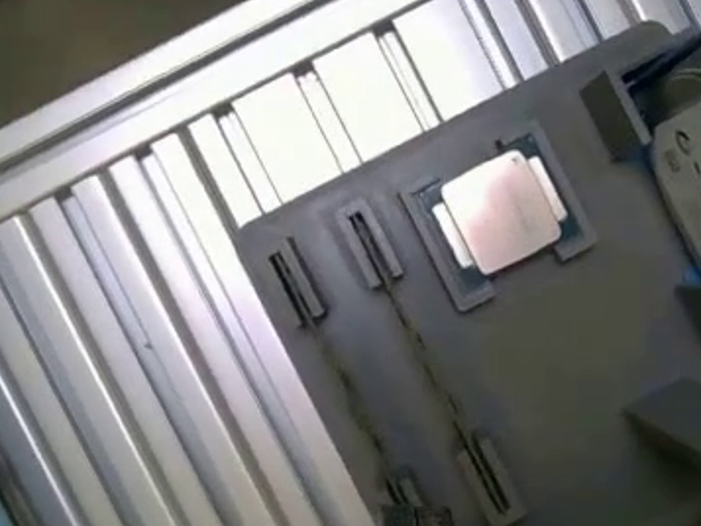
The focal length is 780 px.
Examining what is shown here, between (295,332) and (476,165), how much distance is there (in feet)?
0.35

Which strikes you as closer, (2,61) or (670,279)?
(670,279)

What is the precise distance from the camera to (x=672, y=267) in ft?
1.08

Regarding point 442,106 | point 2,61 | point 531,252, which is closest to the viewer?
point 531,252

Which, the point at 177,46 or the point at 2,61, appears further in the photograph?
the point at 2,61

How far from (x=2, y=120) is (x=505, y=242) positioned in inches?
43.54

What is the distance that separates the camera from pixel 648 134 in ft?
1.02

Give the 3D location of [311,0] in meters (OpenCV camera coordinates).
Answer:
(-0.017, -0.115, 0.344)

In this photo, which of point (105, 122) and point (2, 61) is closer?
point (105, 122)

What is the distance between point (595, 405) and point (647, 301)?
50 mm

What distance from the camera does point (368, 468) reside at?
13.10 inches

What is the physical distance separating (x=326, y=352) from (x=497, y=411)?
0.255 ft

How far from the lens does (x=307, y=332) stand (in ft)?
1.10

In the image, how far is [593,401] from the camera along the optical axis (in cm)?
32.8

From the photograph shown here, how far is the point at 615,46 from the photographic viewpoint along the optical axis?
33.4 centimetres

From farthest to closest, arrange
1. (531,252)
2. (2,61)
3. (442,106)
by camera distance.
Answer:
1. (2,61)
2. (442,106)
3. (531,252)

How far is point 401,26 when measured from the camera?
34.3 cm

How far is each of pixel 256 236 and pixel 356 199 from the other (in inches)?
1.82

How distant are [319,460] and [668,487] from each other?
0.496 feet

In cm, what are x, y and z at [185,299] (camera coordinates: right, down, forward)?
(-7.3, 1.6, 34.4)

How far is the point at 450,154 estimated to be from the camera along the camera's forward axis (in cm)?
33.3

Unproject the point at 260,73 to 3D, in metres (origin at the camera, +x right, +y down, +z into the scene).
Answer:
(-0.040, -0.083, 0.345)

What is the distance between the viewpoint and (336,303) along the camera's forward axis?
0.33 meters
